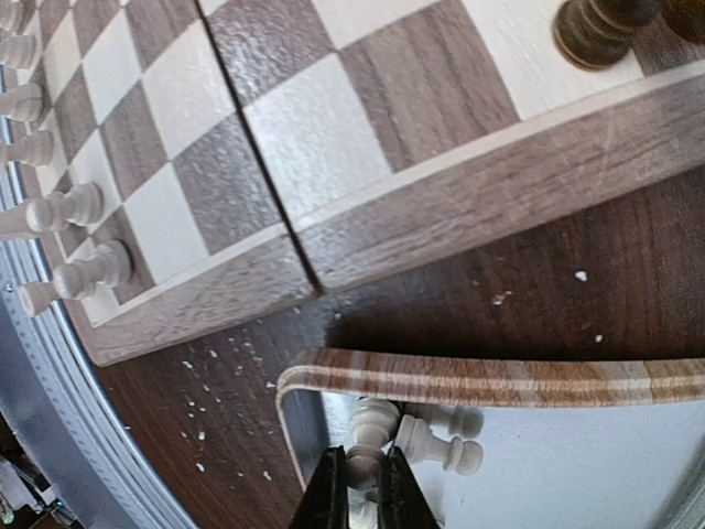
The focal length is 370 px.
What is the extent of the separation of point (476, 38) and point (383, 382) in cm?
8.7

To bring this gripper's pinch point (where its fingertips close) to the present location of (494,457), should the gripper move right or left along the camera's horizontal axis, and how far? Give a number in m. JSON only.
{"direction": "right", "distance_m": 0.048}

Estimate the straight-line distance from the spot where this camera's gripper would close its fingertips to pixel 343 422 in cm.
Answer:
3.2

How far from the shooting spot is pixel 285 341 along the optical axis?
0.436 feet

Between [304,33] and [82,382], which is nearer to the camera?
[304,33]

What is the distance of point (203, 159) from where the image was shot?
92 millimetres

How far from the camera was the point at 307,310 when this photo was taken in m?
0.126

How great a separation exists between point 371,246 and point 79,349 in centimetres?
23.0

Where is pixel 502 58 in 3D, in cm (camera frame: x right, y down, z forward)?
(2.9, -4.1, 6.3)

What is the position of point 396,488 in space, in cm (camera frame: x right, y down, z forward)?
(0.8, 4.8, 6.9)

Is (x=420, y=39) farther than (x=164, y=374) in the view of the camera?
No

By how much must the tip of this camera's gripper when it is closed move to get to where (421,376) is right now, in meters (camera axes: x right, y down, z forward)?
(0.015, -0.024, 0.004)

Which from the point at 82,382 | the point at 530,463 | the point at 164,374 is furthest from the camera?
the point at 82,382

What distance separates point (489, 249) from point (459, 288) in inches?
0.57

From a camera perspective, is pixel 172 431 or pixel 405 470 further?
pixel 172 431

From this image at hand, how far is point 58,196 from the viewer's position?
9.9 cm

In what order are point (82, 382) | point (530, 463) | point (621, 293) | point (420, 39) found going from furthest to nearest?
point (82, 382)
point (530, 463)
point (621, 293)
point (420, 39)

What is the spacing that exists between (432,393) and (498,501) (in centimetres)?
8.1

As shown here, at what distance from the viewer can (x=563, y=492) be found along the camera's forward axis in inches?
4.51

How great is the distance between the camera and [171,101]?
0.297ft

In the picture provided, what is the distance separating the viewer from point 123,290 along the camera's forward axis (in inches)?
4.75

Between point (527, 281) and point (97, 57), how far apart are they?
6.33 inches

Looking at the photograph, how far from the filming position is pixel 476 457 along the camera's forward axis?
0.109 meters

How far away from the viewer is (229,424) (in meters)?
0.161

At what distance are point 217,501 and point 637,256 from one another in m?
0.254

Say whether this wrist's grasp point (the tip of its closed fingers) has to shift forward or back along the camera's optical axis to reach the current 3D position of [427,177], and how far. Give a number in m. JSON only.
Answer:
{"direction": "back", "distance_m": 0.017}

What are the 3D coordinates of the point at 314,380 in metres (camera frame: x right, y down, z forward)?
(-0.013, 0.034, 0.104)
